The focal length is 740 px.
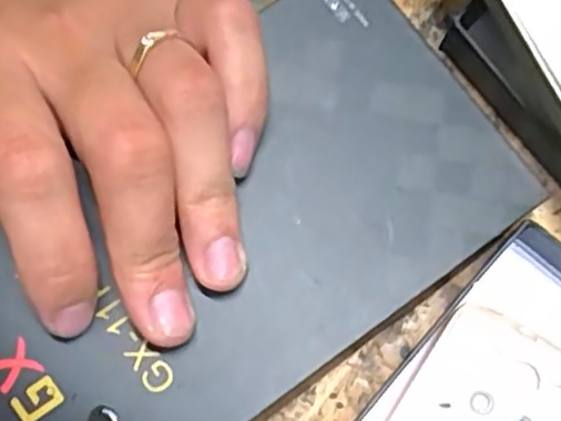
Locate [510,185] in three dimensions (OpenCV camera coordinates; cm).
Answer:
(6.5, -0.6, 21.0)

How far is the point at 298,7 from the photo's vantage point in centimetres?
22.5

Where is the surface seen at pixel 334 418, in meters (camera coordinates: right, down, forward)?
(0.016, 0.060, 0.208)

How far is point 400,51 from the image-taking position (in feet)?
0.730

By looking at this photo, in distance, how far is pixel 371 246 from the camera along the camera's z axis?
7.99 inches

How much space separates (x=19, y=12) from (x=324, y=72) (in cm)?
8.4

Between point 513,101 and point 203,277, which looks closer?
point 203,277

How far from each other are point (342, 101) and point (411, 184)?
0.102 feet

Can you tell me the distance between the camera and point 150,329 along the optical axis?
186mm

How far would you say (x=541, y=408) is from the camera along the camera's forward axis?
203mm

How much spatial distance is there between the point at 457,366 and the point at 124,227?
0.100 meters

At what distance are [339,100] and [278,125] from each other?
0.019m

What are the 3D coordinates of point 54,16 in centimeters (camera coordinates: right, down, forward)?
(-5.9, -5.0, 20.2)

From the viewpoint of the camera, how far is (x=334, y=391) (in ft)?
0.686

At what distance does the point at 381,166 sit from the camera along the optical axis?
210 millimetres

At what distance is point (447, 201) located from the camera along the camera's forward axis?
0.684 ft

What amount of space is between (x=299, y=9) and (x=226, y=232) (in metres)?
0.074

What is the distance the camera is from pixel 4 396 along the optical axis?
0.188 meters

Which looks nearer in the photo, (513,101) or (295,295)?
(295,295)

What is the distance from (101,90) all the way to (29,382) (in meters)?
0.077
